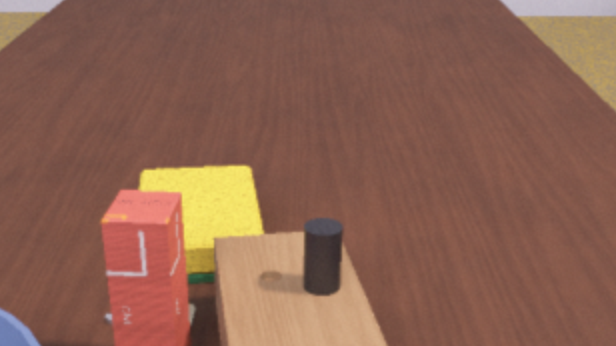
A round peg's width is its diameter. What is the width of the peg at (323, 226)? approximately 1.7 centimeters
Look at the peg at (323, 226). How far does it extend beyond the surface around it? approximately 3.1 centimeters
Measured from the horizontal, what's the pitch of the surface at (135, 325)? approximately 90°
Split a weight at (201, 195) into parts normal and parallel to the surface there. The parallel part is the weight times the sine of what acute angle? approximately 0°
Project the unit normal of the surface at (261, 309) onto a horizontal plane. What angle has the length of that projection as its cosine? approximately 90°
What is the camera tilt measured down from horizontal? approximately 23°
